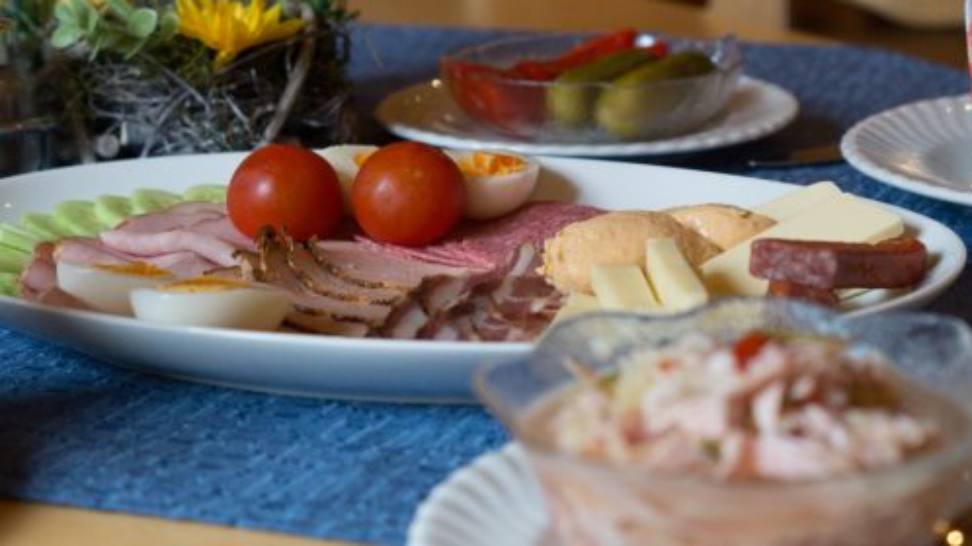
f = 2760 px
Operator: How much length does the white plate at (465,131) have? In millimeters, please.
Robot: 194 mm
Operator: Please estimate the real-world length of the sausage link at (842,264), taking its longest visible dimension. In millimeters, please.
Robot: 60 mm
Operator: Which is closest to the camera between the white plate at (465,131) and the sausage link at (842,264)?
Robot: the sausage link
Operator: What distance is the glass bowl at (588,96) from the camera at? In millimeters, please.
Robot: 1227 mm
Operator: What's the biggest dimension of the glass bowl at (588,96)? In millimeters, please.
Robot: 127 mm
